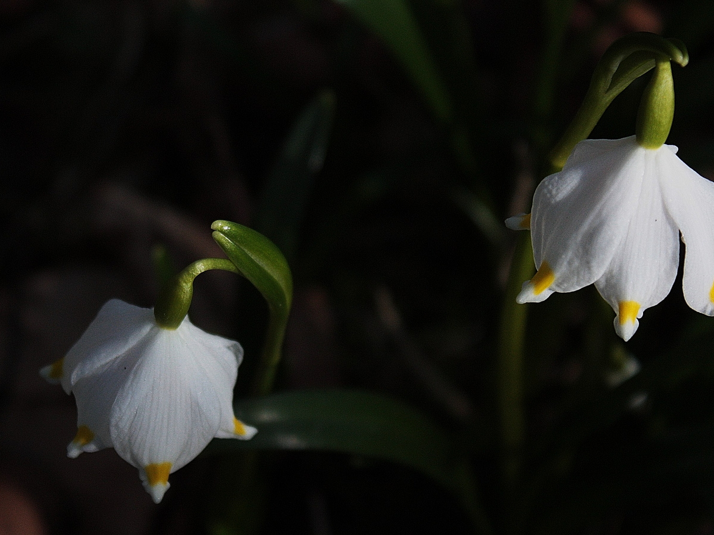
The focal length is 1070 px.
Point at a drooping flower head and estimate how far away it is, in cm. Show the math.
Pixel: (628, 221)
Edge pixels: (618, 332), (668, 62)
Apparent size = sqrt((668 - 618)^2 + (332 - 62)^2) = 275 px
Physical size ≈ 2.8 cm
Distance = focal length * physical size / apparent size = 1070 * 2.8 / 275 = 10.9 cm
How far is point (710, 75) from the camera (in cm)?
18.6
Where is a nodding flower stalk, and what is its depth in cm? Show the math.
Pixel: (578, 130)
Edge pixels: (504, 481), (632, 35)
Apparent size = sqrt((632 - 504)^2 + (481 - 35)^2) = 464 px
Physical size ≈ 5.0 cm
Distance = focal length * physical size / apparent size = 1070 * 5.0 / 464 = 11.5 cm
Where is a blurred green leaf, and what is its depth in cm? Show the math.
Pixel: (348, 428)
Edge pixels: (235, 408), (453, 447)
Apparent size = sqrt((453 - 235)^2 + (447 - 408)^2) = 221 px
Physical size ≈ 2.8 cm
Distance = focal length * physical size / apparent size = 1070 * 2.8 / 221 = 13.6 cm
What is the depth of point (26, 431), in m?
0.184
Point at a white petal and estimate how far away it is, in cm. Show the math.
Pixel: (641, 257)
Edge pixels: (623, 338), (655, 152)
Apparent size = sqrt((655 - 623)^2 + (338 - 152)^2) = 189 px
Physical size ≈ 1.9 cm
Distance = focal length * physical size / apparent size = 1070 * 1.9 / 189 = 10.8 cm
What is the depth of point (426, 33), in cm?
19.4
